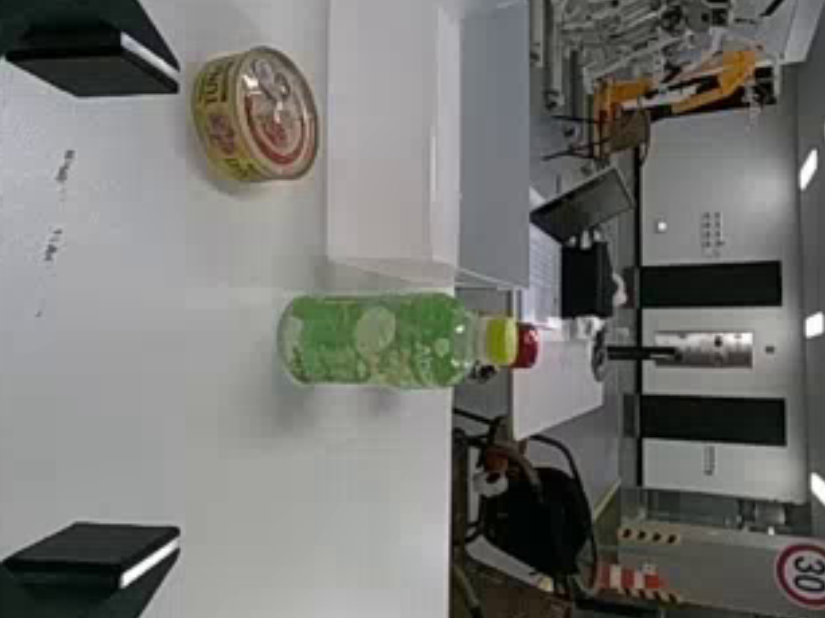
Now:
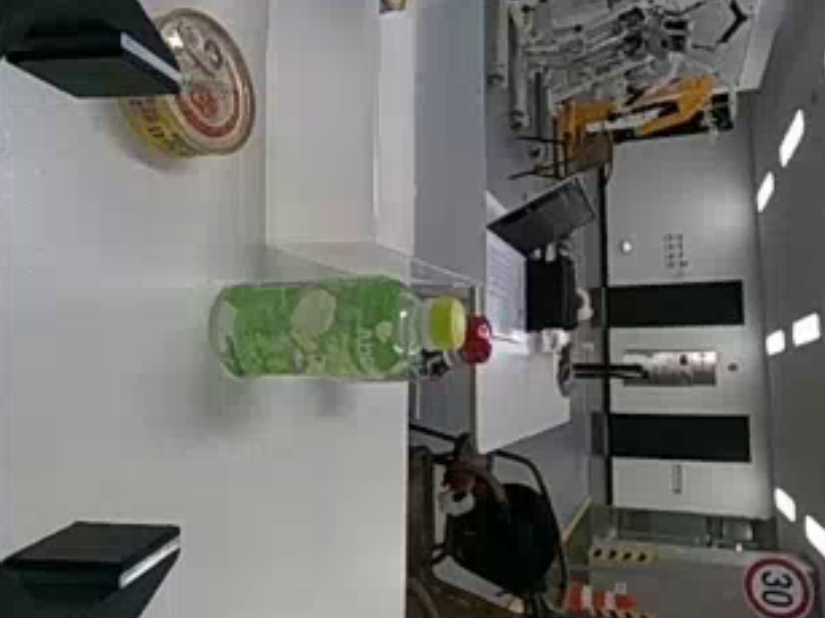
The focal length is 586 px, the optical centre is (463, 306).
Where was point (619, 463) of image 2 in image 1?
[650, 444]
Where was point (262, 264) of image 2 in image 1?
[323, 275]
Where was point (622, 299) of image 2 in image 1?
[655, 278]
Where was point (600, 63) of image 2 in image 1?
[638, 39]
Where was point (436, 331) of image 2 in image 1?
[491, 348]
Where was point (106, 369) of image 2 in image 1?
[192, 383]
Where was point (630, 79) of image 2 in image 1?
[668, 55]
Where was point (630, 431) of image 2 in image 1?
[661, 412]
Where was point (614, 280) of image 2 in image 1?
[647, 260]
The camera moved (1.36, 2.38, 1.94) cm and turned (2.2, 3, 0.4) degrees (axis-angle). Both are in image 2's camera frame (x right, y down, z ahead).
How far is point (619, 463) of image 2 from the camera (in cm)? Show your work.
In image 1: (650, 444)
Lens distortion: small
Corrected for the turn = (650, 444) rotated by (-2.2, -3, -0.4) degrees = (619, 464)
Parallax in y = 464 − 463 = 1 px, too small to triangulate
Depth ≈ 684.4 cm
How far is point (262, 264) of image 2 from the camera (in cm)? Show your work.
In image 1: (323, 275)
Lens distortion: small
Corrected for the turn = (323, 275) rotated by (-2.2, -3, -0.4) degrees = (290, 298)
Parallax in y = 298 − 264 = 34 px
Pixels from centre = 298 − 306 = -8 px
Depth = (focal length × move down − pixels from centre × move ahead) / parallax = (586 × 2.38 − (-8) × 1.94) / 34 = (1394.68 − (-15.52)) / 34 = 1410.2 / 34 = 41.5 cm
